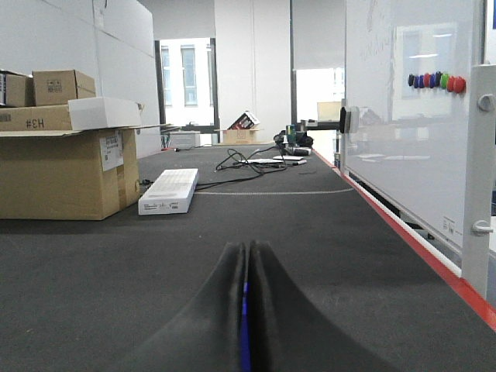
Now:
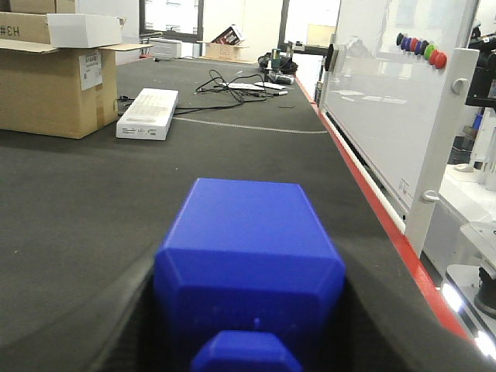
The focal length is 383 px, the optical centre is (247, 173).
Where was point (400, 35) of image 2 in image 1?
[410, 76]
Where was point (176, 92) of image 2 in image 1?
[196, 169]
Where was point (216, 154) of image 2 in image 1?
[240, 219]
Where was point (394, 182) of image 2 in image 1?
[437, 223]
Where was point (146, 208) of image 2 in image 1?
[170, 276]
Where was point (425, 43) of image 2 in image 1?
[439, 74]
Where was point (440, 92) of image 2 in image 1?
[467, 115]
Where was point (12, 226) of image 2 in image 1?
[27, 306]
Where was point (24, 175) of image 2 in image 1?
[44, 257]
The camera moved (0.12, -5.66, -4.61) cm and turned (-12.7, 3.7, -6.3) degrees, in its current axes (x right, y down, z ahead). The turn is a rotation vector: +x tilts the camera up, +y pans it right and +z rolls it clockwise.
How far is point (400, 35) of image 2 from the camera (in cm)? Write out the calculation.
Same point in image 1: (410, 76)
Lens distortion: small
Corrected for the turn = (410, 76) rotated by (12.7, -3.7, 6.3) degrees = (408, 2)
Disparity in y = 2 - 35 = -33 px
Pixels from centre = 2 - 173 = -171 px
Depth = (focal length × move down - pixels from centre × move ahead) / disparity = (383 × (-5.66) - (-171) × (-4.61)) / (-33) = (-2167.78 - 788.31) / (-33) = -2956.09 / (-33) = 89.6 cm
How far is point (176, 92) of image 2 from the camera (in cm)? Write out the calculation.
Same point in image 1: (196, 169)
Lens distortion: small
Corrected for the turn = (196, 169) rotated by (12.7, -3.7, 6.3) degrees = (174, 75)
Disparity in y = 75 - 92 = -17 px
Pixels from centre = 75 - 173 = -98 px
Depth = (focal length × move down - pixels from centre × move ahead) / disparity = (383 × (-5.66) - (-98) × (-4.61)) / (-17) = (-2167.78 - 451.78) / (-17) = -2619.56 / (-17) = 154.1 cm
